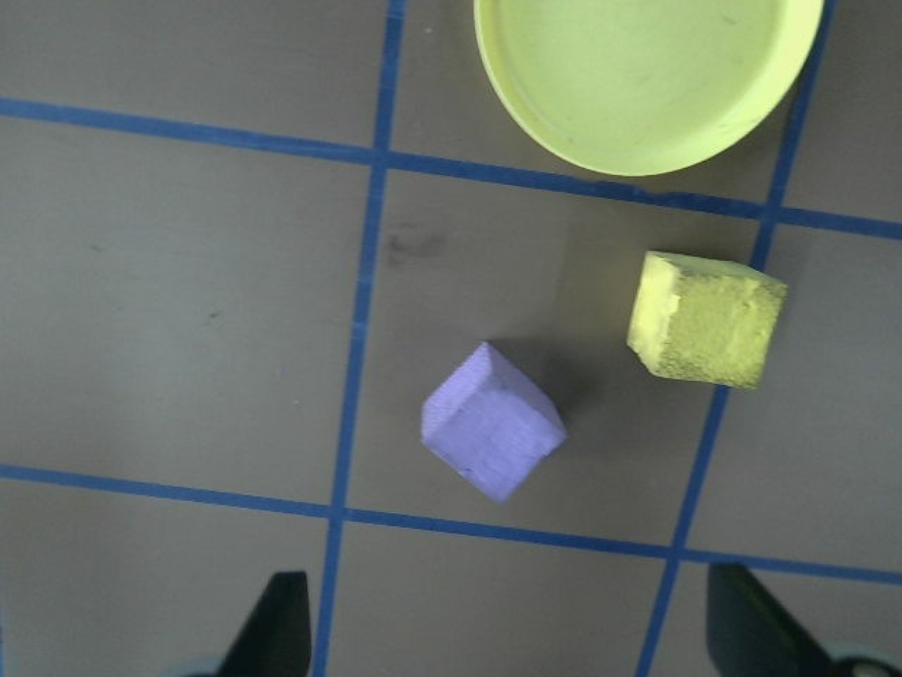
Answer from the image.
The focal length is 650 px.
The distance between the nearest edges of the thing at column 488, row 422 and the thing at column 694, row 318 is 56mm.
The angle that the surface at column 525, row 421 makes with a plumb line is 88°.
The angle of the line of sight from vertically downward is 16°.
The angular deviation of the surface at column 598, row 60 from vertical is 88°.
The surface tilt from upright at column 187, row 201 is 90°.
